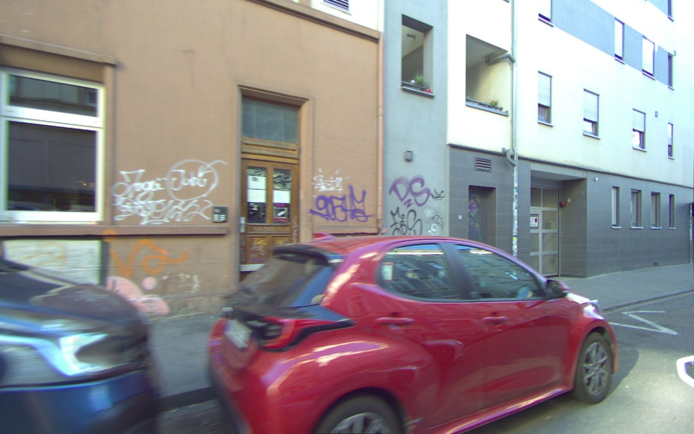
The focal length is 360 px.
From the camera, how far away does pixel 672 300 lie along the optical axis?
8.01 metres

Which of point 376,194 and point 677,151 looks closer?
point 376,194

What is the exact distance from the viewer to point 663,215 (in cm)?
1488

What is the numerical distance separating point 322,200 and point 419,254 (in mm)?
4036

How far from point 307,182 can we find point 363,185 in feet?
4.03

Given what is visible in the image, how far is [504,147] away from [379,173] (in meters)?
3.99

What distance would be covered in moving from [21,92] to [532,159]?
446 inches

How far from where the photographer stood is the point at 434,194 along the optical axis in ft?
26.7

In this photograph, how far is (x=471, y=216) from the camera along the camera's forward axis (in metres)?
9.14

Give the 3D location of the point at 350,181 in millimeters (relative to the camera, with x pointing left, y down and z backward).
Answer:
(-7, -712, -6903)

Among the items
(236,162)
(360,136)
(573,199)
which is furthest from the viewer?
(573,199)

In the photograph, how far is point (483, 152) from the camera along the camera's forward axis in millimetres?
8910

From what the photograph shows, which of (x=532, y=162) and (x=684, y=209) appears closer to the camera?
(x=532, y=162)

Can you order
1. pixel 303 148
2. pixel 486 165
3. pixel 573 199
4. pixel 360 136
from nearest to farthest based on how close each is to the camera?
1. pixel 303 148
2. pixel 360 136
3. pixel 486 165
4. pixel 573 199

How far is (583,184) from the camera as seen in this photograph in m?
11.5

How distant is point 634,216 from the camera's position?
1364 centimetres

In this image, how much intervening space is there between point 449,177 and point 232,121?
4.98 m

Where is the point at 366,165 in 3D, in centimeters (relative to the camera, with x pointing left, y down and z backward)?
(-33, -104, -708)

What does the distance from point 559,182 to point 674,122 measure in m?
8.42

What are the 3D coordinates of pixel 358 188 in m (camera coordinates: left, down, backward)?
(-0.17, -0.58, -6.94)

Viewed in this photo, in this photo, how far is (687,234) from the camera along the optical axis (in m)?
16.3

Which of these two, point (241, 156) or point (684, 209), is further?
point (684, 209)

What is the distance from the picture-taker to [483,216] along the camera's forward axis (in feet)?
30.7
